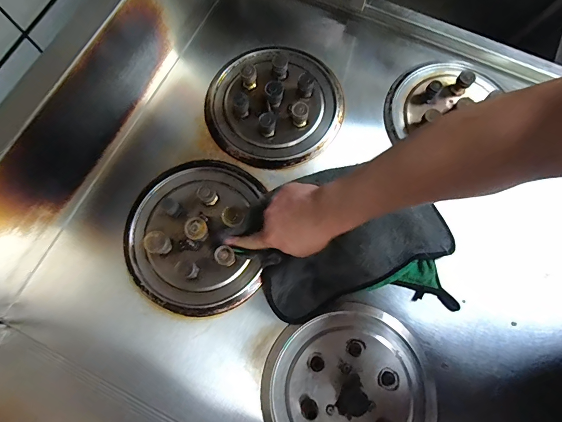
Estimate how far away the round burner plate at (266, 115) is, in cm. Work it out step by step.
Endpoints: (204, 105), (344, 105)
Physical size ≈ 22.7 cm
Size in pixels = 344 - 204 = 140 px
Focal length ≈ 330 px
Distance from the camera = focal length * physical size / size in pixels = 330 * 22.7 / 140 = 53.5 cm
